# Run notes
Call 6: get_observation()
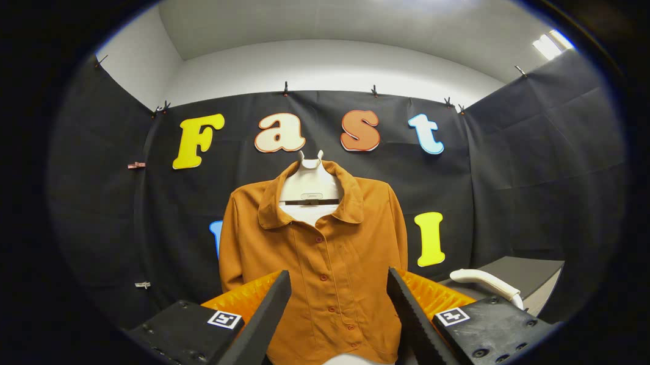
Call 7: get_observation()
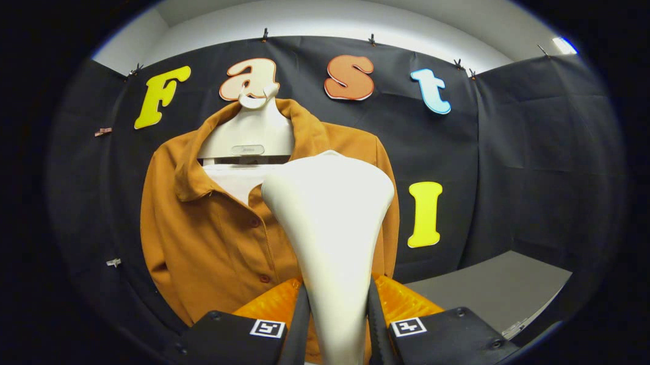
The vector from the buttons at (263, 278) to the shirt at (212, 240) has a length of 0.090 m.
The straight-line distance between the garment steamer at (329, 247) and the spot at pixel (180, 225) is 0.245 m.
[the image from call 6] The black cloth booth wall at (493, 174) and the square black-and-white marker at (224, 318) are 1.299 m apart.
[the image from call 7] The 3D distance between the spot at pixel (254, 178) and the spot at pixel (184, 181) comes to 0.102 m.
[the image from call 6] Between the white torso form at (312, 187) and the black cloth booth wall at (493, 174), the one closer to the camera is the white torso form.
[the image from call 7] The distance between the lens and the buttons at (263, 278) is 0.230 m.
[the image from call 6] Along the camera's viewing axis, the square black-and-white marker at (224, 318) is 0.061 m out.
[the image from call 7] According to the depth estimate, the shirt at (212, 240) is 0.230 m from the camera.
